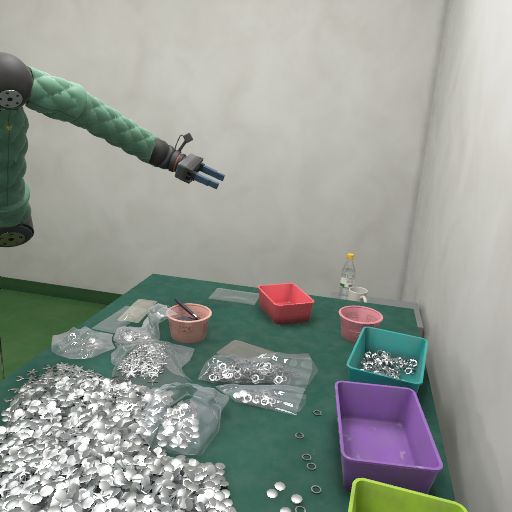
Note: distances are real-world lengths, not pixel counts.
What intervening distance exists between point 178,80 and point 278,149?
29.87 inches

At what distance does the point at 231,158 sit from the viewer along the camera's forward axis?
3006 mm

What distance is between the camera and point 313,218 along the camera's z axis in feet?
9.81

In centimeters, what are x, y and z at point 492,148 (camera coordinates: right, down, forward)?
(62.6, -28.4, 125.4)

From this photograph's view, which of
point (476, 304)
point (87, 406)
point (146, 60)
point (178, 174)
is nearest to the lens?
point (87, 406)

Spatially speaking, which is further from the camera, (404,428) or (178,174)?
(178,174)

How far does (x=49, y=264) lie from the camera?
3.54 meters

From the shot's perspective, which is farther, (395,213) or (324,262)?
(324,262)

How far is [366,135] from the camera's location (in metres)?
2.78

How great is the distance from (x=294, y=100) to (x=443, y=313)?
1688mm

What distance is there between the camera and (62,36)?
9.981ft

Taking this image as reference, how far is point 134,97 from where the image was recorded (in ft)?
9.98

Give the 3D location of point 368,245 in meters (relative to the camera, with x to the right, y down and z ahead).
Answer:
(0.702, -0.066, 2.957)

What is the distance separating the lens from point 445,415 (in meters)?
1.42

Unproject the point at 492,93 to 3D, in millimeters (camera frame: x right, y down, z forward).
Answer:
(661, -454, 1325)

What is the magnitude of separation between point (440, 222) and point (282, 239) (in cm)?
129.2

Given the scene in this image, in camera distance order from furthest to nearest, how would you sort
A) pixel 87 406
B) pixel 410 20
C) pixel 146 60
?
pixel 146 60 → pixel 410 20 → pixel 87 406

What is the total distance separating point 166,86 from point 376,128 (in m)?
1.32

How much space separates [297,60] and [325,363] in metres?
2.01

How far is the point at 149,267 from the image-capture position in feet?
11.01

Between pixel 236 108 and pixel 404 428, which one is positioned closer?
pixel 404 428

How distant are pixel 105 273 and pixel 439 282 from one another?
8.034 ft

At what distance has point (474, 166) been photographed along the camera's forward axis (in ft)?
4.71
